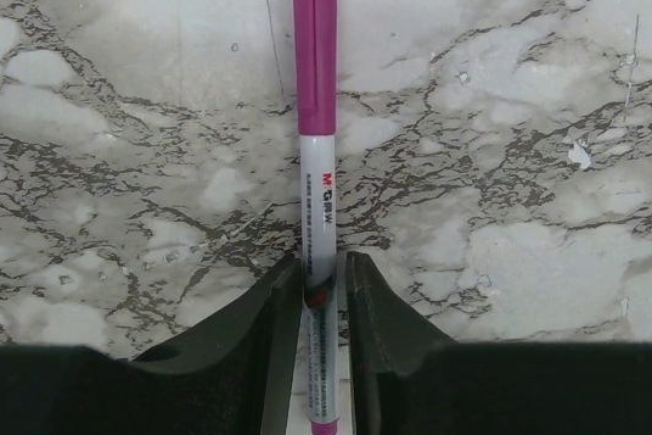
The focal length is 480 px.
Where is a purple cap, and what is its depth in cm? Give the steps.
Position in the image: (313, 1)
Opposite edges: (296, 59), (335, 59)
Apparent size = 335 - 296 = 39 px
Physical size ~ 1.0 cm
Depth = focal length * physical size / apparent size = 480 * 1.0 / 39 = 12.3 cm
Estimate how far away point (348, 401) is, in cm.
16.5
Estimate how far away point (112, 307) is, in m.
0.15
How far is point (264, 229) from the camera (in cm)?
14.9
